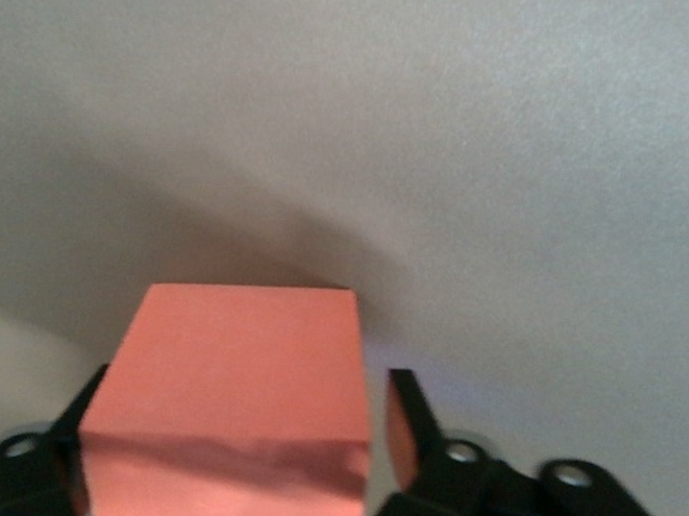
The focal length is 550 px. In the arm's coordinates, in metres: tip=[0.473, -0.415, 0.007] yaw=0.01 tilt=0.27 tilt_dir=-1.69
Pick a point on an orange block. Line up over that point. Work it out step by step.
Orange block: pixel (226, 420)
Going straight down, the gripper lands at: (261, 375)
Gap right in the picture ≈ -0.001 m
Gap up in the picture ≈ 0.036 m, ignoring height (the point only appears below the landing spot because of the viewpoint)
Picture right, in the arm's axes = (cos(yaw), sin(yaw)) = (cos(0.01), sin(0.01)) = (1.000, 0.010)
Picture up, in the arm's axes = (-sin(yaw), cos(yaw)) = (-0.010, 1.000)
Move = gap right * picture right + gap up * picture up = -0.001 * (1.000, 0.010) + 0.036 * (-0.010, 1.000) = (-0.001, 0.036) m
Target = tip + move = (0.473, -0.415) + (-0.001, 0.036) = (0.472, -0.379) m
Distance to move = sqrt((-0.001)^2 + 0.036^2) = 0.036 m
Already lined up (within 0.02 m)? 0.036 >= 0.02, so no
